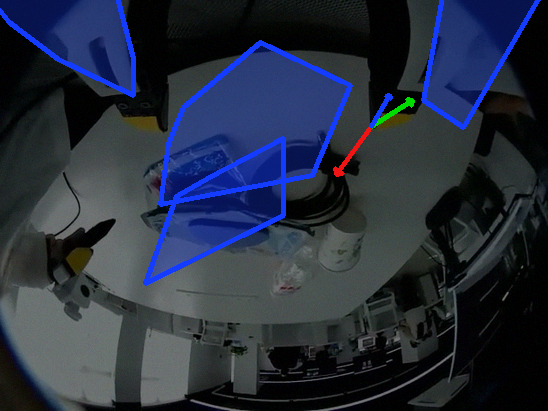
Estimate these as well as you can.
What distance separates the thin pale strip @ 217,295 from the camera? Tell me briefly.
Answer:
20.9 inches from the camera.
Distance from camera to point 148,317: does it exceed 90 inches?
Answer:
No.
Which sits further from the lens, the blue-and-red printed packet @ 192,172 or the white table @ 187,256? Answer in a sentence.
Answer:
The white table is further away.
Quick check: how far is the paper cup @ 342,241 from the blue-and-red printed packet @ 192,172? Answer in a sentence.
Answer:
I'd say 7.9 inches.
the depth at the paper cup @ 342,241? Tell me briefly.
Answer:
Roughly 8.3 inches from the viewpoint.
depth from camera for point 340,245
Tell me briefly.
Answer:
Close to 8.5 inches.
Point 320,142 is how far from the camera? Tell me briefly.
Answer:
Close to 6.7 inches.
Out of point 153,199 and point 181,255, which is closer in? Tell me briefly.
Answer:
Going with point 153,199.
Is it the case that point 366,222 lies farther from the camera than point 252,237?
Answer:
No.
